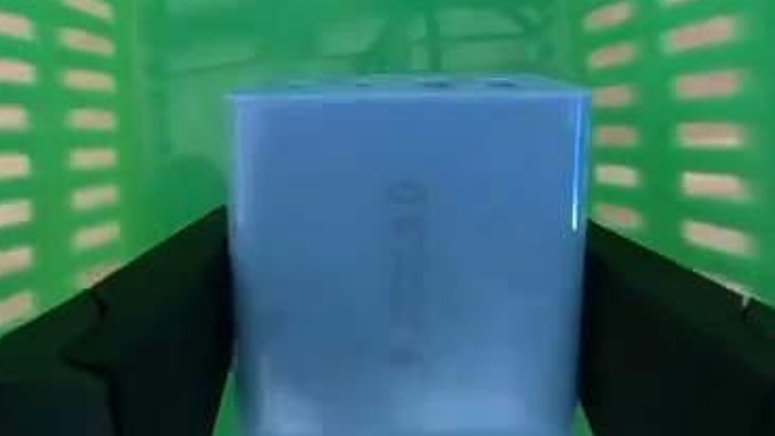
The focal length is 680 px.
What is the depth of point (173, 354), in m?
0.07
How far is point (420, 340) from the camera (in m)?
0.08
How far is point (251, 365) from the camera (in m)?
0.09
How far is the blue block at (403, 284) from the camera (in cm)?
8.3
